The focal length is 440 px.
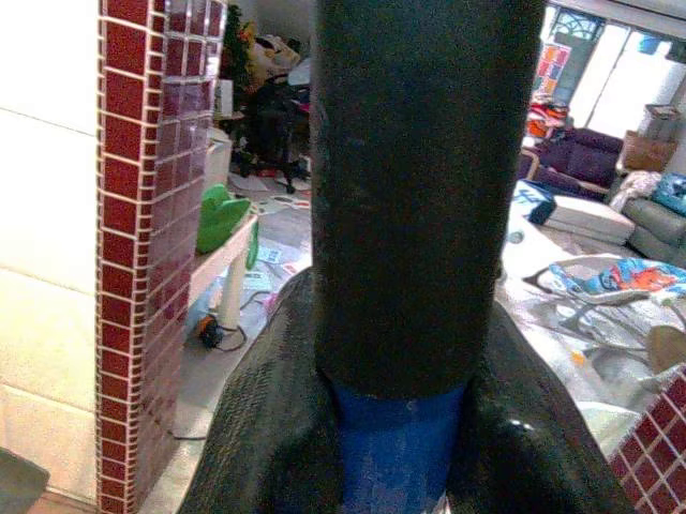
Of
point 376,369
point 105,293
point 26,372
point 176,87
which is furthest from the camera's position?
point 26,372

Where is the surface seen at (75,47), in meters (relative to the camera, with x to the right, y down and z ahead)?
(-0.300, -0.229, 0.483)

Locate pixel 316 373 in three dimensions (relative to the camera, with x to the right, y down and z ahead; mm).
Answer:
(-4, 17, 60)

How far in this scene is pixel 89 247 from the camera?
0.58 metres

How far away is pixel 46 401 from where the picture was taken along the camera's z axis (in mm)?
717

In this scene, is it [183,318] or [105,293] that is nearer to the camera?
[105,293]

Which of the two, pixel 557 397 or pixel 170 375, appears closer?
pixel 557 397

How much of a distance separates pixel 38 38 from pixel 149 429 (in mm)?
616

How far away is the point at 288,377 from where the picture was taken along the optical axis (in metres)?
0.06

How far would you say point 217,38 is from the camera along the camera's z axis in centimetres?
58.1

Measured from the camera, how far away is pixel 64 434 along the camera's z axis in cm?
74.3

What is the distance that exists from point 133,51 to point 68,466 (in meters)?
0.73

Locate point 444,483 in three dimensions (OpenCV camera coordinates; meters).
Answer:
(0.016, 0.036, 0.068)

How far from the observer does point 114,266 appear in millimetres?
565

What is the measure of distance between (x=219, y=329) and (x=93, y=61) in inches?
32.24

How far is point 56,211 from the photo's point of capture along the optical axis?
0.57 metres

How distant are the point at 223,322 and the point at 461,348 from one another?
3.962ft

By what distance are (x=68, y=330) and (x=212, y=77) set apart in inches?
16.90

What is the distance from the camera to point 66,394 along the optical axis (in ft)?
2.30

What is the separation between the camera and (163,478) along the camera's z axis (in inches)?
33.45

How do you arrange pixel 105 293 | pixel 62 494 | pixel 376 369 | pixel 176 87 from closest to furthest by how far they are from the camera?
pixel 376 369
pixel 176 87
pixel 105 293
pixel 62 494

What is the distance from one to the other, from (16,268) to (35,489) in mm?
451

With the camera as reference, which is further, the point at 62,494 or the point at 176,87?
the point at 62,494
